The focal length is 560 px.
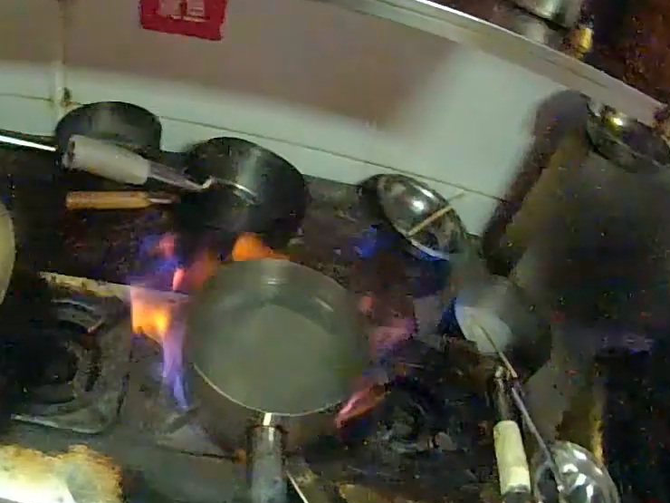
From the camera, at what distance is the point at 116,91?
0.93 metres

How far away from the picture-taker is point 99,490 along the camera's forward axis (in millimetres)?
482

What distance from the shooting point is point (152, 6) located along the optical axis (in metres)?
0.83

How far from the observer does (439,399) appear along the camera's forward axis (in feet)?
2.31
